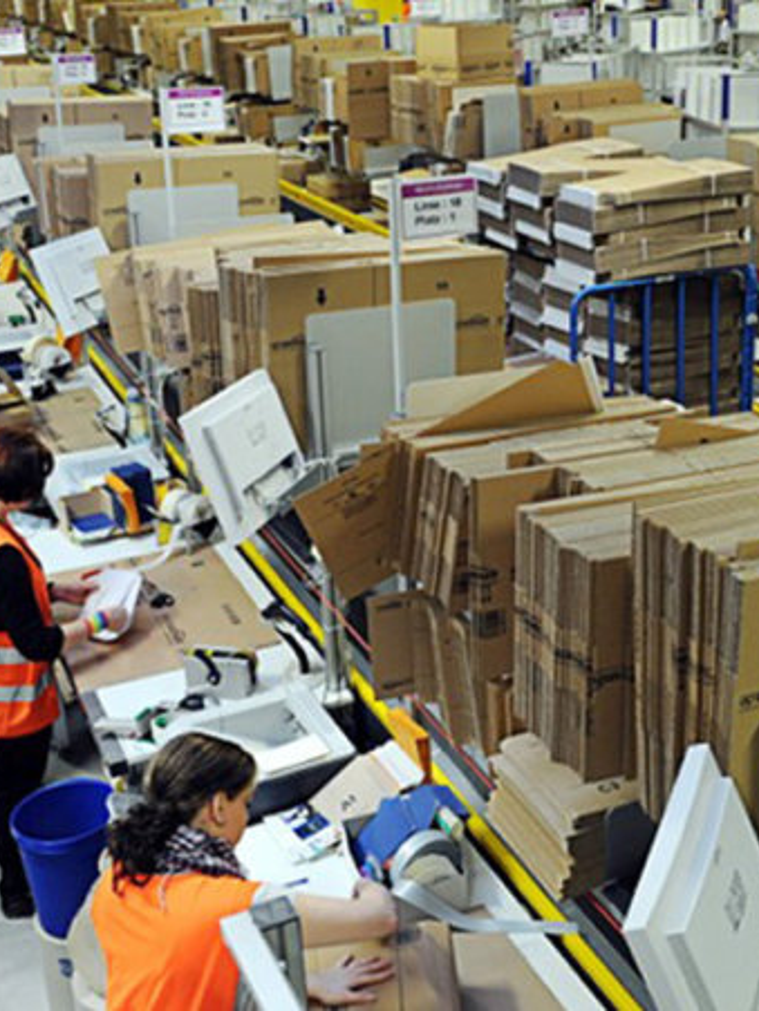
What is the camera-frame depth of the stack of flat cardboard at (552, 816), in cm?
281.6
